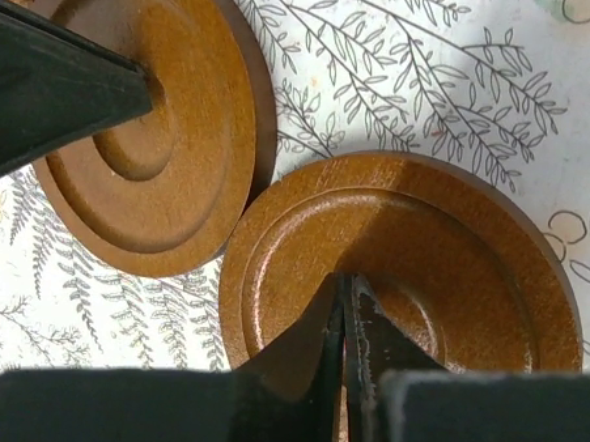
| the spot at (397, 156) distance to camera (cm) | 13.0 |
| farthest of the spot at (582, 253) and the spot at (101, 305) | spot at (101, 305) |
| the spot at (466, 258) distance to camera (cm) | 12.5 |
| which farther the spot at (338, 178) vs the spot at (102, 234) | spot at (102, 234) |
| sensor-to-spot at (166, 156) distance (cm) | 17.5 |
